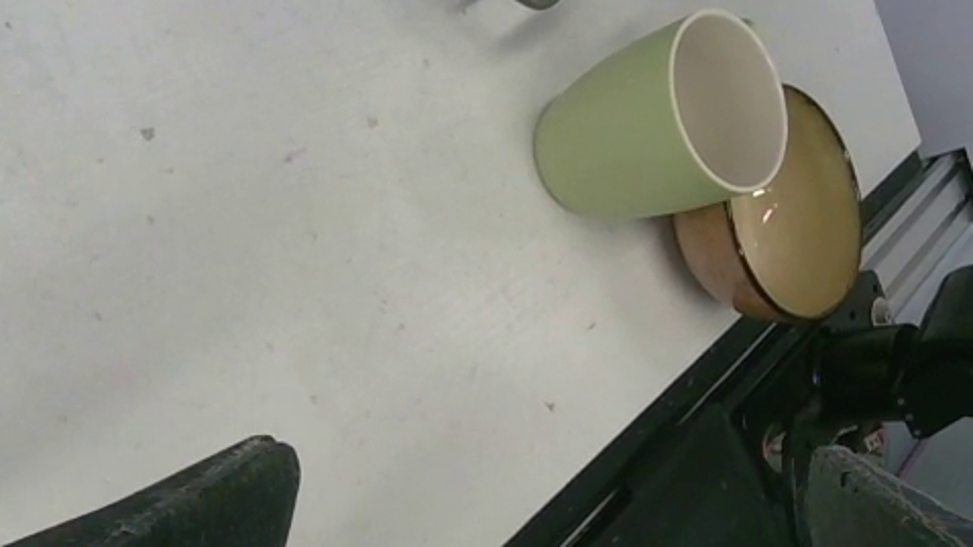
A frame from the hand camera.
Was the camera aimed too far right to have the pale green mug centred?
no
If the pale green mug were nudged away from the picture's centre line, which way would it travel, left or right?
right
